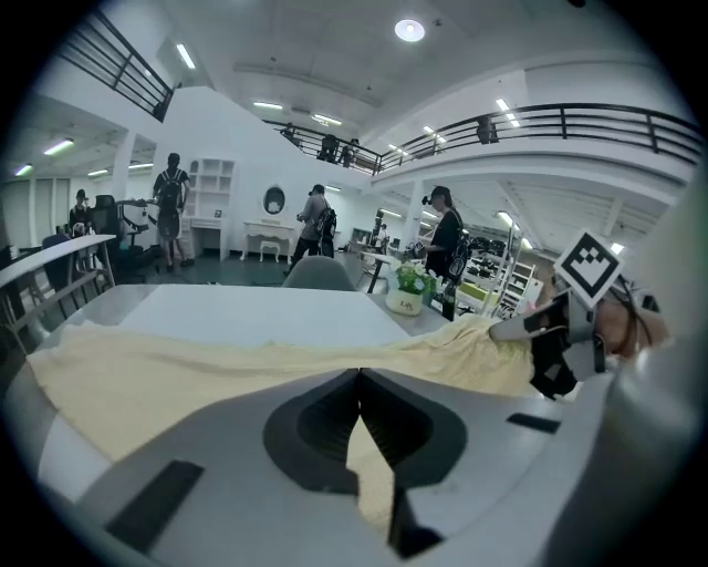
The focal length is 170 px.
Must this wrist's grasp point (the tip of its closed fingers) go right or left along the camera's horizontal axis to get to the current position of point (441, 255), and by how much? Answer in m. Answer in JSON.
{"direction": "right", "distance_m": 0.713}

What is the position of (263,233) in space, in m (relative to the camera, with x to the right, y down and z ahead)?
(-1.759, -0.984, 2.837)

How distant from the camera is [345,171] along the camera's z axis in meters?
4.391

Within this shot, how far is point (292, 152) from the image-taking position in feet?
8.930

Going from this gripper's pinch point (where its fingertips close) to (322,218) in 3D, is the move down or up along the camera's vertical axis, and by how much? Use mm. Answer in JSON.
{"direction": "up", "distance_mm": 960}

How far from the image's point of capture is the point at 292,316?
0.403 metres

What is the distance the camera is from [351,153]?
4.499 m

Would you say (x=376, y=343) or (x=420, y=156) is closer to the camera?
(x=376, y=343)

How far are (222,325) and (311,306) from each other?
235 millimetres

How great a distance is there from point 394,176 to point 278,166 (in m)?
2.735

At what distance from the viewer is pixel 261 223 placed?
2.763 m

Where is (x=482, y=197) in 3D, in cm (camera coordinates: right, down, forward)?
(285.1, -198.6, 299.6)

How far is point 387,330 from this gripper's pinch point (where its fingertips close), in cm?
34.5

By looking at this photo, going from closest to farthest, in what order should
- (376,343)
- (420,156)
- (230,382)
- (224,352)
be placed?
(230,382), (224,352), (376,343), (420,156)

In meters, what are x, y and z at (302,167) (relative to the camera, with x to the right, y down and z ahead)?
(-1.127, -2.434, 2.948)

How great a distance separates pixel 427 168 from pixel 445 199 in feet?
7.293

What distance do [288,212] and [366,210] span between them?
3220 millimetres

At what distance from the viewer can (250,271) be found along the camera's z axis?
7.899 feet

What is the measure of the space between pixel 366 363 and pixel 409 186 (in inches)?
174.50

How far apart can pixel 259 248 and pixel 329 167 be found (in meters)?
3.046

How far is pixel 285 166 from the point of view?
2795 millimetres

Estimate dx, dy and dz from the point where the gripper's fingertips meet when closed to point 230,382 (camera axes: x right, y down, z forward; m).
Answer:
(-0.187, 0.085, 0.073)

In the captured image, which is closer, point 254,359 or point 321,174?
point 254,359

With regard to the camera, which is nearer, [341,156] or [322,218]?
[322,218]

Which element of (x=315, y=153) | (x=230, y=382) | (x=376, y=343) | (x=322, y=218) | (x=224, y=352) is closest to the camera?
(x=230, y=382)

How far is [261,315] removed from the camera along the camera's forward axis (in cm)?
37.0

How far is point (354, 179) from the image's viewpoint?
461.4cm
